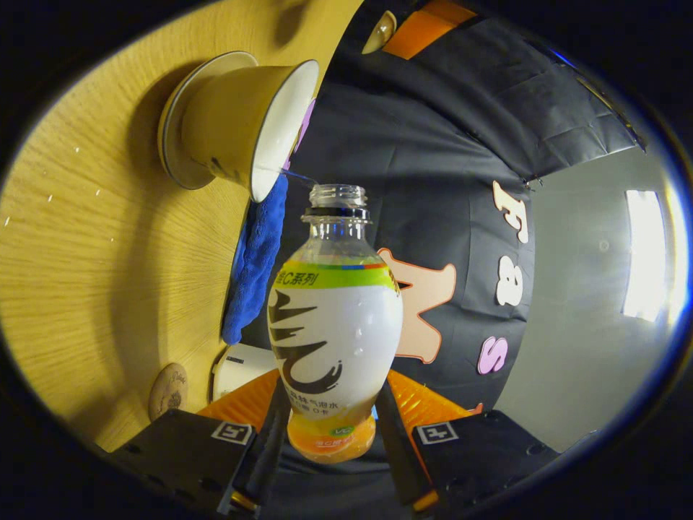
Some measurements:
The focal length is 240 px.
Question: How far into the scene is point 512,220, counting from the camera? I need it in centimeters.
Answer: Its depth is about 96 cm.

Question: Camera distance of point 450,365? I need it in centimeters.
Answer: It's 74 cm away.

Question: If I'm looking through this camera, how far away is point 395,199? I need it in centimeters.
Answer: 80 cm, roughly.

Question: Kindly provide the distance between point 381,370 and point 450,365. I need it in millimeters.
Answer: Straight line: 845 mm.

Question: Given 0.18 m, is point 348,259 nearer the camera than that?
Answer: Yes

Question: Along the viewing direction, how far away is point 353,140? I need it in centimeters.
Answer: That's 79 cm.

